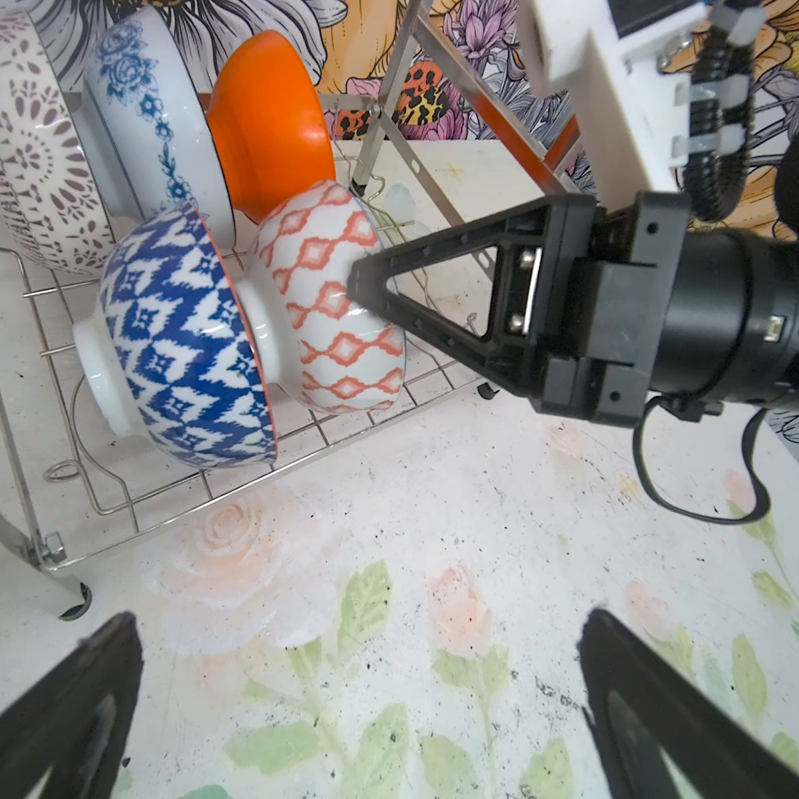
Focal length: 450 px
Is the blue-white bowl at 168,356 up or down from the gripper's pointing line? up
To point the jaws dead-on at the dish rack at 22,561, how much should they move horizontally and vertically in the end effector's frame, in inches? 4.4 inches left, 1.1 inches down
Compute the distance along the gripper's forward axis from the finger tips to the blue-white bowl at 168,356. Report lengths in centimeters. 8.3 centimeters
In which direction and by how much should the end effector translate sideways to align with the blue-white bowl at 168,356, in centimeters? 6.5 centimeters left
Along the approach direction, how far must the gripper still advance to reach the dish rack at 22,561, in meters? 0.049 meters
